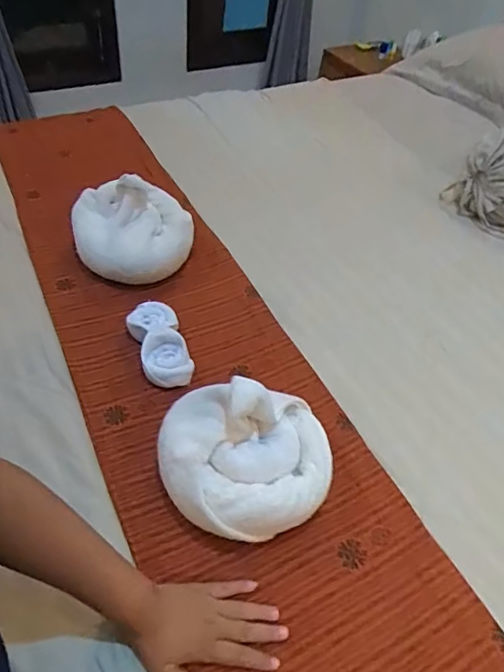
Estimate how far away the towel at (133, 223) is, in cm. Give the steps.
Edge pixels: (71, 227), (194, 227)
True size ≈ 21.2 cm
Size in pixels = 194 - 71 = 123 px
Focal length ≈ 500 px
Depth = focal length * true size / size in pixels = 500 * 21.2 / 123 = 86.2 cm
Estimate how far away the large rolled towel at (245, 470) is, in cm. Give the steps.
Edge pixels: (156, 459), (333, 459)
True size ≈ 20.6 cm
Size in pixels = 333 - 156 = 177 px
Depth = focal length * true size / size in pixels = 500 * 20.6 / 177 = 58.2 cm
